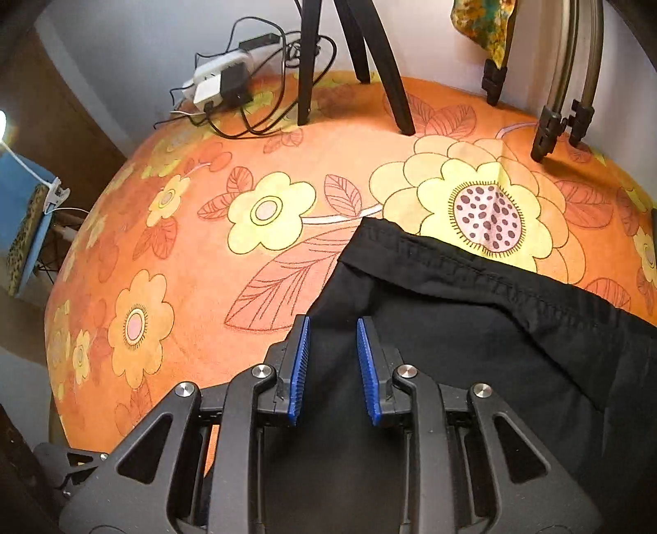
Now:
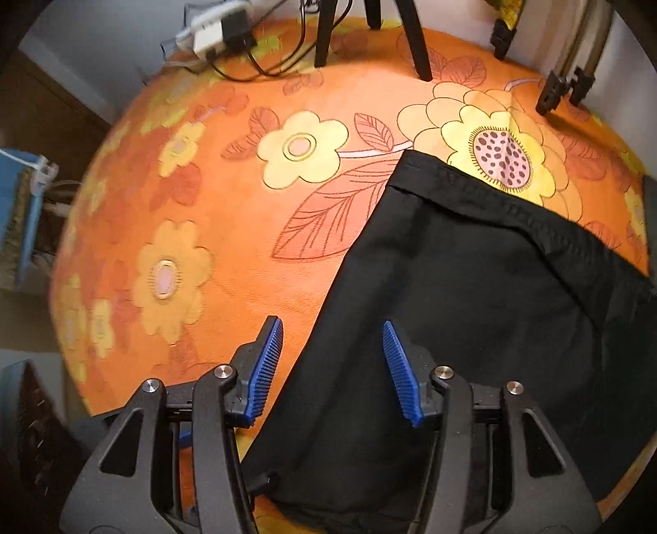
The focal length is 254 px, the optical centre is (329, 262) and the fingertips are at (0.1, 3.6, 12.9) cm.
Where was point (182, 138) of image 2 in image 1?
[170, 190]
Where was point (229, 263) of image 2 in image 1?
[187, 323]
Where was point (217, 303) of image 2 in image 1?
[172, 360]
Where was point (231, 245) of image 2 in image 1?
[191, 305]
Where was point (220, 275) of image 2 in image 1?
[179, 334]
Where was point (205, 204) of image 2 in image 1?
[176, 260]
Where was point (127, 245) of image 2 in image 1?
[110, 285]
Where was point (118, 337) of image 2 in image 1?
[92, 369]
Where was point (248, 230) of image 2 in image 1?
[207, 292]
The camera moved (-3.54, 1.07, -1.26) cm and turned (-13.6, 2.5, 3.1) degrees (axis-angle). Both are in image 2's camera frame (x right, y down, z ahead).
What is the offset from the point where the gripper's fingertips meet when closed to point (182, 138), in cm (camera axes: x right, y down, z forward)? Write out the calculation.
Match in image 1: (170, 190)
Lens distortion: large, but it has little effect on this depth
Corrected for the turn = (170, 190) rotated by (13.6, -2.5, -3.1) degrees = (131, 126)
Disparity in x = 131 - 182 = -51 px
Pixels from centre = 131 - 329 = -198 px
Depth = (focal length * move right - pixels from centre * move ahead) / disparity = (254 * (-3.54) - (-198) * (-1.26)) / (-51) = (-899.16 - 249.48) / (-51) = -1148.64 / (-51) = 22.5 cm
Right of the camera: about -16.6 cm
Down from the camera: about -13.9 cm
Offset = (right, down, depth) - fingertips = (-16.6, -13.9, 22.5) - (0.1, 3.6, 12.9) = (-16.7, -17.5, 9.6) cm
If I closed now, would that point be between the fingertips? no
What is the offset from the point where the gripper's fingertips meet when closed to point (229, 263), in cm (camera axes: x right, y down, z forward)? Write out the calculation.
Match in image 1: (187, 323)
Lens distortion: too large to triangulate
Depth: about 17.2 cm
Right of the camera: about -7.2 cm
Down from the camera: about 0.1 cm
Offset = (right, down, depth) - fingertips = (-7.2, 0.1, 17.2) - (0.1, 3.6, 12.9) = (-7.3, -3.5, 4.3) cm
If I closed now, would that point be between the fingertips? no
